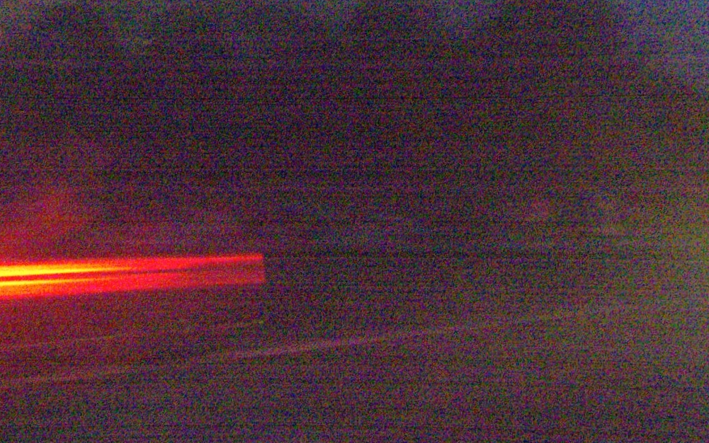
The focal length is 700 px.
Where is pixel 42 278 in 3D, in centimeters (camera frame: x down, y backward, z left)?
(26, -313, 148)

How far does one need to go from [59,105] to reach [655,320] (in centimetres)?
2163

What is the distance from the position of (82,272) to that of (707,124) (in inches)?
1659

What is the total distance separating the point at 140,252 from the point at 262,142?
1945 cm

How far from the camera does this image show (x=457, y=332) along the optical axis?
815 centimetres

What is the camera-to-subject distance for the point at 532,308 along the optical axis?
936cm

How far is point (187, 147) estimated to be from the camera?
23.1 metres

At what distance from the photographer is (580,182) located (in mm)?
27036

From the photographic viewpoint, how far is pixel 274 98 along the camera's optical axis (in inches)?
949

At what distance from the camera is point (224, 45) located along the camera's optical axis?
26467mm

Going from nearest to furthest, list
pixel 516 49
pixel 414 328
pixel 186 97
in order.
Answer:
pixel 414 328 → pixel 186 97 → pixel 516 49

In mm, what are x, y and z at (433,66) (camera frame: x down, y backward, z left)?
(-6028, -28857, -3076)

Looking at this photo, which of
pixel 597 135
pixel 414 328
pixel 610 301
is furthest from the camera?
pixel 597 135

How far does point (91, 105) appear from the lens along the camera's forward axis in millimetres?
24536

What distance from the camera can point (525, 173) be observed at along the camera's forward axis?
25931 mm

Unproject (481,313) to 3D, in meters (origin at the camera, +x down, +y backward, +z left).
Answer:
(1.06, -8.83, -1.49)

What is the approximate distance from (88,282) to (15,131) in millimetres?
23556

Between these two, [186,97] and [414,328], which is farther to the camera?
[186,97]

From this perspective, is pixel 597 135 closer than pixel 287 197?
No

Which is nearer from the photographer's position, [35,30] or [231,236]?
[231,236]

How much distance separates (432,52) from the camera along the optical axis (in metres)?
28.7

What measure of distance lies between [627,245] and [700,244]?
321cm

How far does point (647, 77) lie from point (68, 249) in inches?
1507
